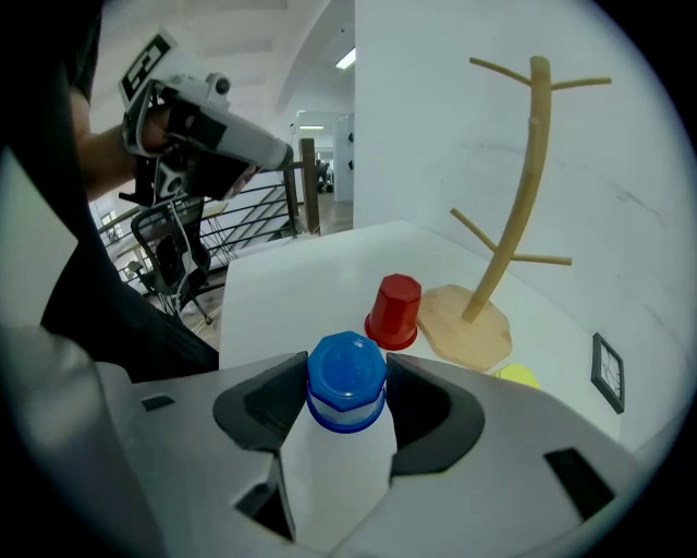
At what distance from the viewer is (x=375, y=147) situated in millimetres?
617

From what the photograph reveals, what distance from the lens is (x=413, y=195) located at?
1.780 feet

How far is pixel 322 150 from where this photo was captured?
3.82 m

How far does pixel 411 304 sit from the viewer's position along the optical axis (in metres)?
0.17

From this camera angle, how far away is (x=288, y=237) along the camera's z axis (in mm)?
2205

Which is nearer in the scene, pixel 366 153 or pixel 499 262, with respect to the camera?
pixel 499 262

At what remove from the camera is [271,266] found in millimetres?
356

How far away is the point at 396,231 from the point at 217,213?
4.324 ft

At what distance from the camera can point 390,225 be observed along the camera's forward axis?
0.56 meters

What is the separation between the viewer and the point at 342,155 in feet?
12.09

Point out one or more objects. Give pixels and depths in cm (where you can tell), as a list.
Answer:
- blue cup [346,376]
- tree [512,219]
- red cup [394,313]: 17.5 cm

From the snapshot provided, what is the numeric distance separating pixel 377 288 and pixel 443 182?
411 mm

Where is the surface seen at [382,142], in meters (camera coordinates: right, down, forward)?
(0.142, -0.565, 0.568)

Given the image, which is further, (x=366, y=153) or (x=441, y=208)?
(x=366, y=153)

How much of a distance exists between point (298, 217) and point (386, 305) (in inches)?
126.48

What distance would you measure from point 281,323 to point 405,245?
0.36 meters

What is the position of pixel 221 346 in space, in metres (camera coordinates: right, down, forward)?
(-0.186, 0.101, 0.193)

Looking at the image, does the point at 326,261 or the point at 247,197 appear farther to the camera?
the point at 247,197
